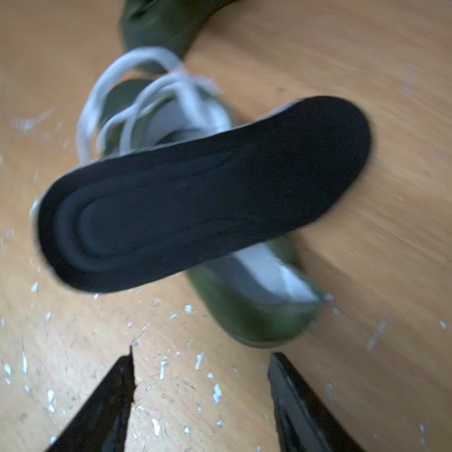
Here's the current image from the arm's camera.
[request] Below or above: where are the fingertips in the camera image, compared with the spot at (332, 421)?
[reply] above
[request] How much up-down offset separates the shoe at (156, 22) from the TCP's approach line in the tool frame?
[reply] 14.4 cm up
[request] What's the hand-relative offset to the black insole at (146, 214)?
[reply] 2.7 cm to the left, 2.9 cm up and 6.7 cm forward
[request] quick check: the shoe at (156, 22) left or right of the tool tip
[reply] left
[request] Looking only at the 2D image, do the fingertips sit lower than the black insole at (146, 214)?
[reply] yes
